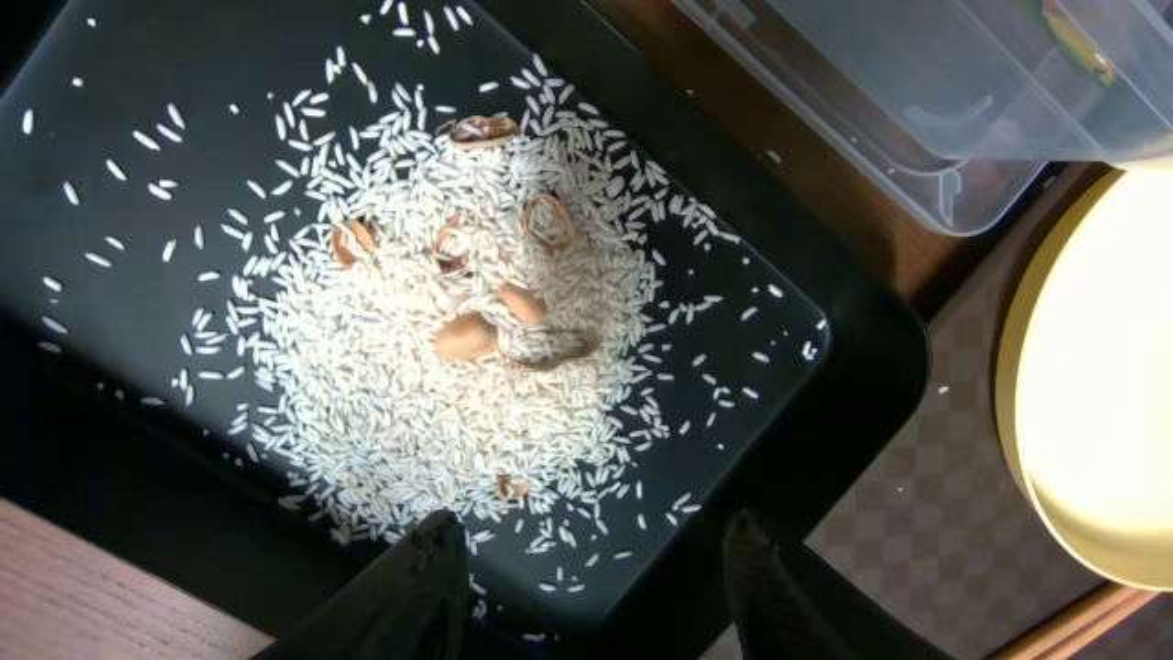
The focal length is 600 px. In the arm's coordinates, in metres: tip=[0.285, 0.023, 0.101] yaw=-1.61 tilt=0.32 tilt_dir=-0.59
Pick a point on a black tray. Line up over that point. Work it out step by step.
Black tray: pixel (116, 468)
Where the gripper would land: (535, 376)
Gap right in the image ≈ -0.121 m
Gap up in the image ≈ -0.022 m
Image right, in the arm's axes = (cos(yaw), sin(yaw)) = (cos(-1.61), sin(-1.61)) = (-0.039, -0.999)
Image up, in the arm's axes = (-sin(yaw), cos(yaw)) = (0.999, -0.039)
Move = gap right × image right + gap up × image up = -0.121 × (-0.039, -0.999) + (-0.022) × (0.999, -0.039) = (-0.017, 0.122) m
Target = tip + move = (0.285, 0.023) + (-0.017, 0.122) = (0.268, 0.145) m
Length of the move = √((-0.017)² + 0.122²) = 0.123 m
Already lined up (within 0.02 m)? 0.123 ≥ 0.02, so no
